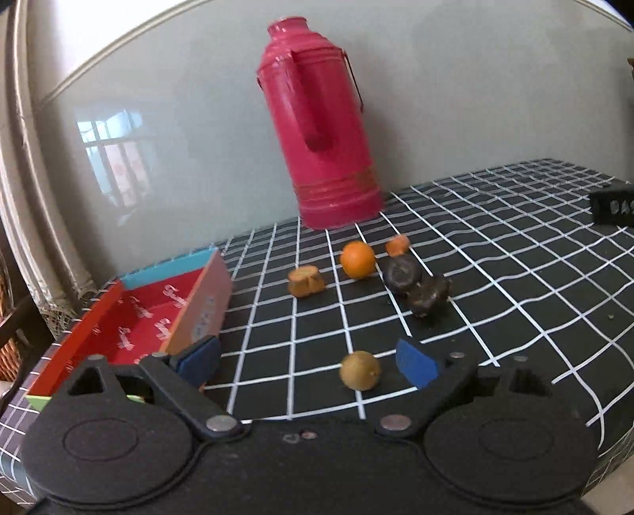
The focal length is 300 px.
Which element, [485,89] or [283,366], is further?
[485,89]

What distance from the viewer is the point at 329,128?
1.288ft

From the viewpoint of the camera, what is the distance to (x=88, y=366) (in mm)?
74

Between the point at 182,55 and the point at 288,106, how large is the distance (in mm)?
319

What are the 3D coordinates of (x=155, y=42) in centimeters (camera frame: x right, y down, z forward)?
(-33.4, -48.6, 42.7)

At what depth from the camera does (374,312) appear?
9.79 inches

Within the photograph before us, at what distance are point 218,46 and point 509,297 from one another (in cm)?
63.3

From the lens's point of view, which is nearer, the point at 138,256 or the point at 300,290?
the point at 300,290

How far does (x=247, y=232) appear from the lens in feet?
1.90

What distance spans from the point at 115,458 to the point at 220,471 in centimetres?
2.3

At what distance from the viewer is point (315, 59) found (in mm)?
347

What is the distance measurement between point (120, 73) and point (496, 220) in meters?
0.78

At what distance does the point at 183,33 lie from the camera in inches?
16.75

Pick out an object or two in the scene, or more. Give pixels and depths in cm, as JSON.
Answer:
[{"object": "red tray", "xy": [151, 317], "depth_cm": 35.0}]

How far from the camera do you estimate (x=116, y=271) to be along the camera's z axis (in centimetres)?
63.3

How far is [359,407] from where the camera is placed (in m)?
0.17

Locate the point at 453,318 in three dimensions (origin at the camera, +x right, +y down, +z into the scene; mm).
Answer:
(111, 39, 210)

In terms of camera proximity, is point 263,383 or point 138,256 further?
point 138,256
